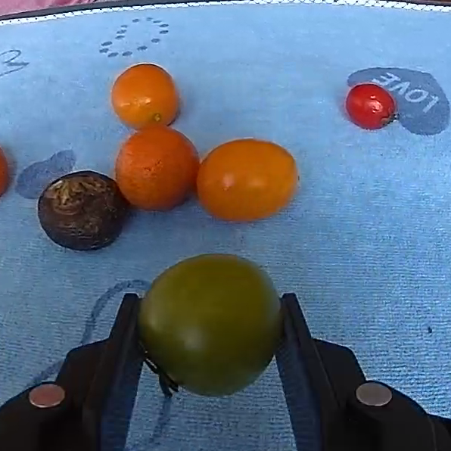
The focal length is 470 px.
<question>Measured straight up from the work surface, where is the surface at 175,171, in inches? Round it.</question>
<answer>It's 1 inch up.</answer>
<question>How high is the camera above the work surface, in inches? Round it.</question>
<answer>It's 6 inches up.</answer>
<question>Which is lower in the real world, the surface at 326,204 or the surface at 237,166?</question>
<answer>It's the surface at 326,204.</answer>
